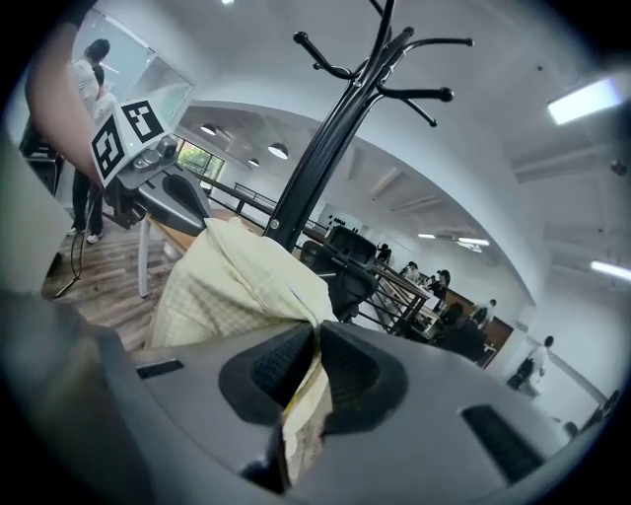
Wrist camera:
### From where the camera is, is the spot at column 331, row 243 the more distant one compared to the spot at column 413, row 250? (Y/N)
N

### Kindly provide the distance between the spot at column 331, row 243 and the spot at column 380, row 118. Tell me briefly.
~62.8 inches

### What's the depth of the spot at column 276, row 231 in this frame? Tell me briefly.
About 7.7 inches from the camera.

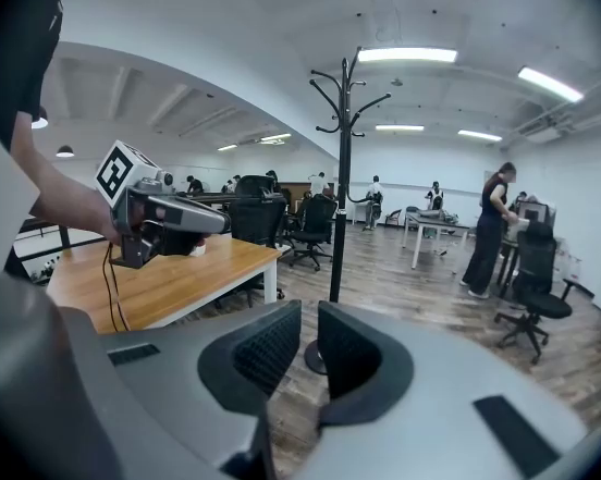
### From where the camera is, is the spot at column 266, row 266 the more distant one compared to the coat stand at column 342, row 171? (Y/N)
Y

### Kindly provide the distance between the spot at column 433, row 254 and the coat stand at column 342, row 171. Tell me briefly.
~128.3 inches

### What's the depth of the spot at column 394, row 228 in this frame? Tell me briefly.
About 194.3 inches from the camera.

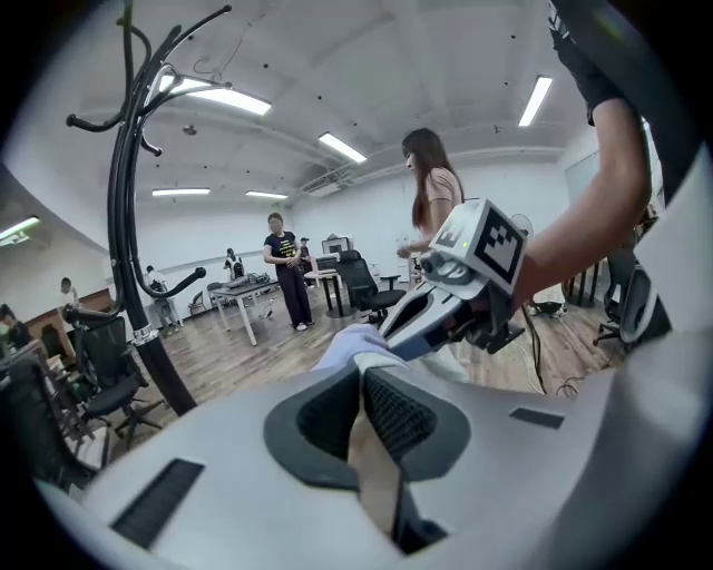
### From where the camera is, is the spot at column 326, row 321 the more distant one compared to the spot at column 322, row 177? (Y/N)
N

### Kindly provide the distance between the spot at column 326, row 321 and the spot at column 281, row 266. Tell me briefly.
~41.6 inches

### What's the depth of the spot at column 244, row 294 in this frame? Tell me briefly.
About 73.7 inches from the camera.

